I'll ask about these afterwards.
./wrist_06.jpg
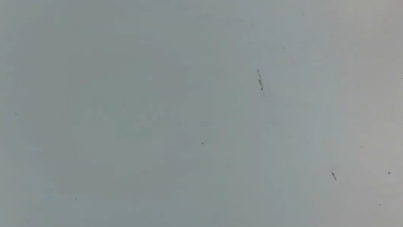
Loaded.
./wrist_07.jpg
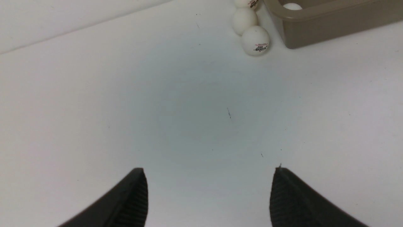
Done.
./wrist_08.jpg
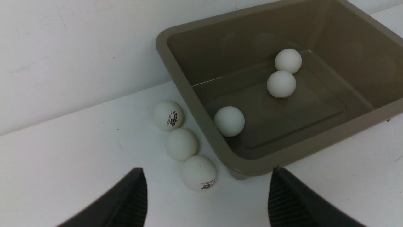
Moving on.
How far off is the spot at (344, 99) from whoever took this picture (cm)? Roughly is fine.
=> 42 cm
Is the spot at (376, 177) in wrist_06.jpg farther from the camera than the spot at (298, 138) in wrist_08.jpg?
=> nope
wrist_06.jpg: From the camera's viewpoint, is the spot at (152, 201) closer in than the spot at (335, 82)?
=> yep
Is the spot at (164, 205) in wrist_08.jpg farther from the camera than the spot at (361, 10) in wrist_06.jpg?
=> nope
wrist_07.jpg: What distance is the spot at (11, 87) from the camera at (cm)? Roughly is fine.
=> 45 cm
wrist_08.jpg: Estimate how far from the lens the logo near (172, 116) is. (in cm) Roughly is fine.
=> 35 cm
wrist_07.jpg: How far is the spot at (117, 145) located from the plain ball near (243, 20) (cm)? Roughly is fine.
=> 25 cm
